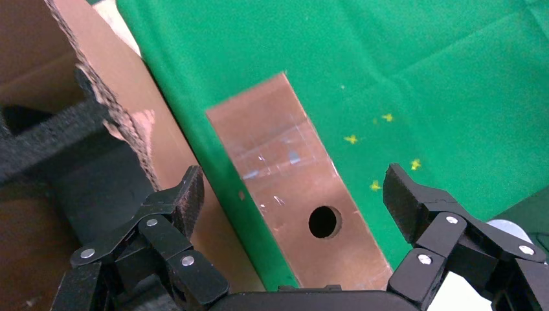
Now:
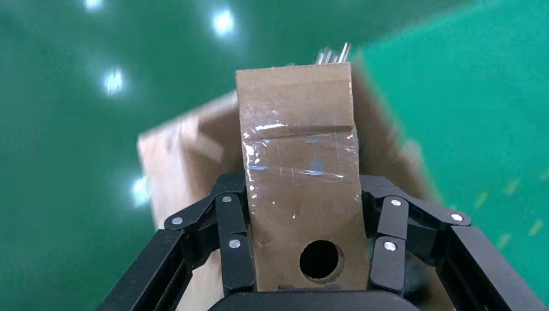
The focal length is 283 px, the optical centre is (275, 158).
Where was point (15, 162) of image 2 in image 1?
out of view
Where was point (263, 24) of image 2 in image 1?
out of view
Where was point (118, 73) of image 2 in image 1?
out of view
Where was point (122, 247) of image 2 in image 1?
out of view
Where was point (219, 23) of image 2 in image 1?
out of view
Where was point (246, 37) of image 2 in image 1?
out of view
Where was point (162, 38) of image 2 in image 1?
out of view
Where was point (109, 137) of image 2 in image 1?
out of view
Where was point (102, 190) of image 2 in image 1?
out of view
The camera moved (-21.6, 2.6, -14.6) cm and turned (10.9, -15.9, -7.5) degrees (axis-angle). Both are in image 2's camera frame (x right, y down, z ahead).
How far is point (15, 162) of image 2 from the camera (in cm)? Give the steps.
Same point in image 1: out of view, so can't triangulate
Depth by eye ≈ 66.6 cm
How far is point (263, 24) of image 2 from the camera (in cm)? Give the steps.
Same point in image 1: out of view, so can't triangulate
Depth by eye ≈ 62.7 cm
